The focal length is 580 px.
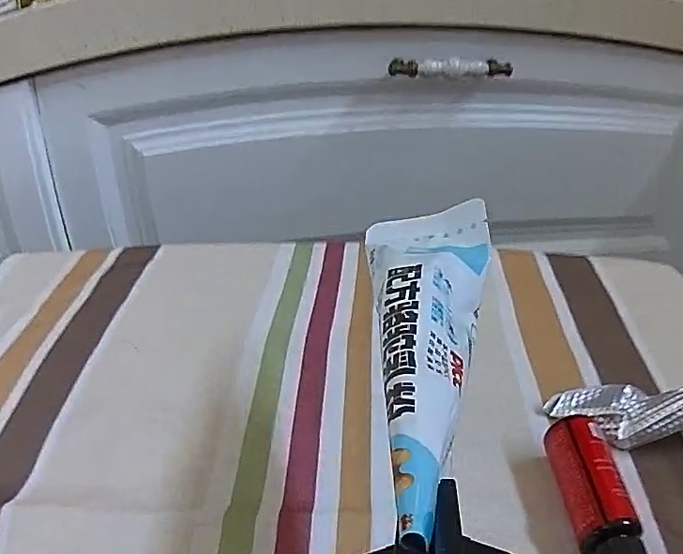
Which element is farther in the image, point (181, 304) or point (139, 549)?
point (181, 304)

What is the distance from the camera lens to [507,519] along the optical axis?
0.609 feet

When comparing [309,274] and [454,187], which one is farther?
[454,187]

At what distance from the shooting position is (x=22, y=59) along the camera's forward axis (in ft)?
1.42

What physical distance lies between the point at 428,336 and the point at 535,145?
0.50 m

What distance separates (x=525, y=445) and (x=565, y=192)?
463mm

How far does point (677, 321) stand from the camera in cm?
28.8

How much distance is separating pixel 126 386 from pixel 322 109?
349 millimetres

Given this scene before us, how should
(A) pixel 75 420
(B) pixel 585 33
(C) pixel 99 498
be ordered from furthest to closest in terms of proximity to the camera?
(B) pixel 585 33
(A) pixel 75 420
(C) pixel 99 498

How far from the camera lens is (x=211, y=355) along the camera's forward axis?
0.912 ft

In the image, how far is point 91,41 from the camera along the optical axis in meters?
0.44

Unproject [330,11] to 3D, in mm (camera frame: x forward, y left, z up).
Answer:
(465, 16, 231)

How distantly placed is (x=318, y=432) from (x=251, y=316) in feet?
0.31

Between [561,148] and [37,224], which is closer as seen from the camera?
[37,224]

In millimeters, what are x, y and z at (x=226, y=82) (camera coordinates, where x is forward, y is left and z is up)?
(499, 107, 178)

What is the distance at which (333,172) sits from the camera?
0.56 m

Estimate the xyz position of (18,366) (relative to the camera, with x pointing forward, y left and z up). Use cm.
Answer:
(27.9, 17.9, -4.2)

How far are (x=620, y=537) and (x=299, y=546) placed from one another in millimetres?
108

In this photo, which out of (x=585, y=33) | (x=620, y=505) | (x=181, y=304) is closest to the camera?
(x=620, y=505)

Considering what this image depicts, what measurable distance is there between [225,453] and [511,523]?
115 millimetres

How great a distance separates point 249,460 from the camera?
0.22 m

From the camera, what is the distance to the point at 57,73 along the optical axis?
0.46 metres

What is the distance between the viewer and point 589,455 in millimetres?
182
